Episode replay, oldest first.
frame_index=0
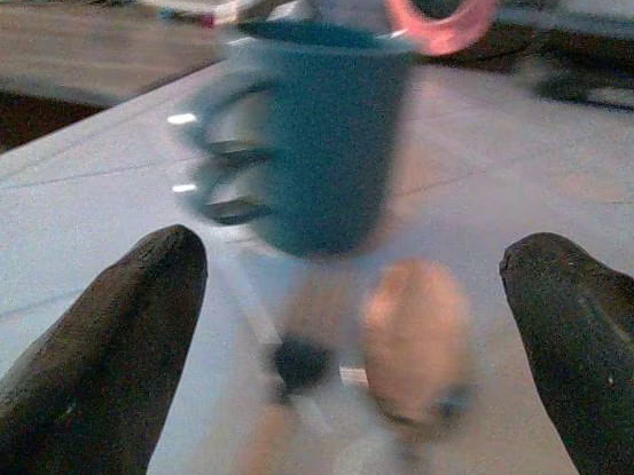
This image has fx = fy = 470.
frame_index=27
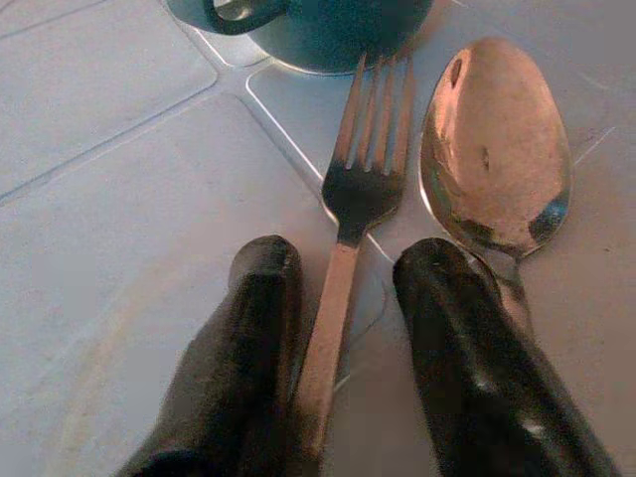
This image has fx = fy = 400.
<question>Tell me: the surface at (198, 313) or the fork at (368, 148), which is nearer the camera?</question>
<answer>The surface at (198, 313).</answer>
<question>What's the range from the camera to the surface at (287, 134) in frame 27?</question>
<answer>Approximately 127 mm.</answer>
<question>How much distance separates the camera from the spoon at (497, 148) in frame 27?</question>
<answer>Approximately 107 mm.</answer>
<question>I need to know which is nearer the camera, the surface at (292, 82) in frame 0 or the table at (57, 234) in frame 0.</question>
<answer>The surface at (292, 82) in frame 0.</answer>
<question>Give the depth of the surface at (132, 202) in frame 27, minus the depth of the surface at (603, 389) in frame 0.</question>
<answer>51 mm.</answer>
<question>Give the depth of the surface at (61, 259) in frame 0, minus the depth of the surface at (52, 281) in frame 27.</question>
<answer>92 mm.</answer>
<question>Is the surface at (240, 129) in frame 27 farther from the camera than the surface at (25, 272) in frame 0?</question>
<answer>No.</answer>
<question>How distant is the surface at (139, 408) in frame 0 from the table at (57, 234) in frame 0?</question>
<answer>Approximately 173 mm.</answer>
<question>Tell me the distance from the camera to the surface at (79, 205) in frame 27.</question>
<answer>Approximately 118 mm.</answer>
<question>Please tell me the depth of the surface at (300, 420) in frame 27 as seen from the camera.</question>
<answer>Approximately 78 mm.</answer>
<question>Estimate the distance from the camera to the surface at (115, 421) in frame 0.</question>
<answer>Approximately 63 mm.</answer>
